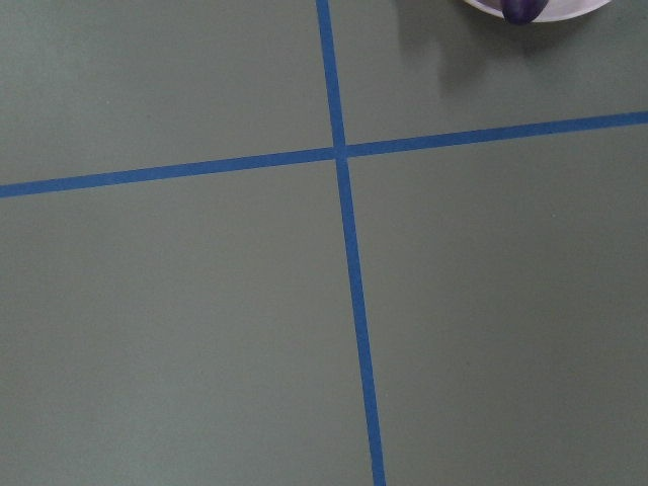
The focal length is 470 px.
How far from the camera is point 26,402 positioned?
15.49 inches

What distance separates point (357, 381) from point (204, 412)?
5.17 inches

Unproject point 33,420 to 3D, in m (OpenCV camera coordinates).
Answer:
(-0.244, 0.148, 0.394)

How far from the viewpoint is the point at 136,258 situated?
39.0 cm

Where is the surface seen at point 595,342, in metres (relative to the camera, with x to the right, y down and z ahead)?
(0.226, 0.081, 0.389)

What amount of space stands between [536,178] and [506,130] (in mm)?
47

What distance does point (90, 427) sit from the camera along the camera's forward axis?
394 mm

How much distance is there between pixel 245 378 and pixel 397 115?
25.1 cm

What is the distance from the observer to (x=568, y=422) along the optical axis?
1.284ft

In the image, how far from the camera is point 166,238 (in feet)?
1.277

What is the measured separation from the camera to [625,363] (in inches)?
15.34

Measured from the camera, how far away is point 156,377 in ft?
1.287

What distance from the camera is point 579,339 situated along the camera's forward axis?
38.9 centimetres

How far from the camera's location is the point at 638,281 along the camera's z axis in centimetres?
38.8

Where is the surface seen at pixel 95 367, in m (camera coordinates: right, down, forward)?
(-0.191, 0.102, 0.392)

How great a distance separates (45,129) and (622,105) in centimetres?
47.6

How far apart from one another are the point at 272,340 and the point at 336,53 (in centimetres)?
24.3

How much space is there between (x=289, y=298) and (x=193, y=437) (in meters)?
0.142
